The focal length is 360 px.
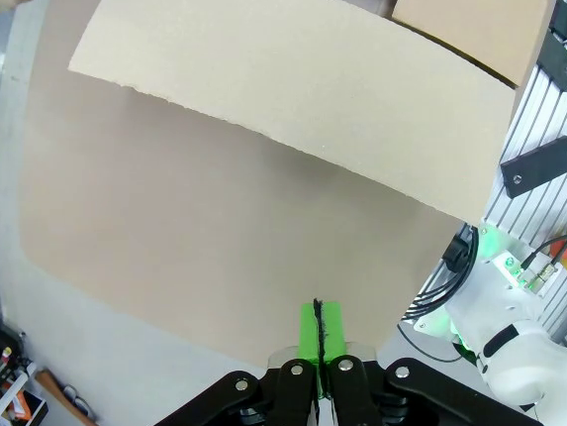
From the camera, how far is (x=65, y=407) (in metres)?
2.008

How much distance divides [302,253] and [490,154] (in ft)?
0.843

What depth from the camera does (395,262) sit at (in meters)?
0.430

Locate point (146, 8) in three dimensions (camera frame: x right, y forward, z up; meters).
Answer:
(-0.103, 0.228, 0.155)

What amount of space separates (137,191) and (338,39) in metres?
0.316

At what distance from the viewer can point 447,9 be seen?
0.763 feet

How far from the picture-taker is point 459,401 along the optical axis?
0.268 ft

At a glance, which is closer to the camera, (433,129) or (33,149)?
(433,129)

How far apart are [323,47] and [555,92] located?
1.588 ft

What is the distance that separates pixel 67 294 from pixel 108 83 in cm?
166.7

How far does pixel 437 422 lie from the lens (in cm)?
8.5

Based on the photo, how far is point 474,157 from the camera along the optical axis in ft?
0.791

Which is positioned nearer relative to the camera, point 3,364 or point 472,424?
point 472,424

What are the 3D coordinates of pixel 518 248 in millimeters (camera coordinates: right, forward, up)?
(416, 542, -60)

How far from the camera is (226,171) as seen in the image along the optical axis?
1.351 feet

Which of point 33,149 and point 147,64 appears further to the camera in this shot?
point 33,149

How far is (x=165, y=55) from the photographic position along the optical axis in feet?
0.751

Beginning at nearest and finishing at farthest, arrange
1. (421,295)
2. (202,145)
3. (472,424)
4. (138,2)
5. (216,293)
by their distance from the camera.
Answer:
(472,424) → (138,2) → (202,145) → (216,293) → (421,295)

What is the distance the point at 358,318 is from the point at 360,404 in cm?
40.1

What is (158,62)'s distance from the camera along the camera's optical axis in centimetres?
22.9

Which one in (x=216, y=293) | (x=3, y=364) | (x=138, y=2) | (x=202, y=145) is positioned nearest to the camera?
(x=138, y=2)

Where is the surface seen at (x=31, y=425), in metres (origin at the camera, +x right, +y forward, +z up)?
(-1.927, 1.889, -1.601)

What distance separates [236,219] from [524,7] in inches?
15.10
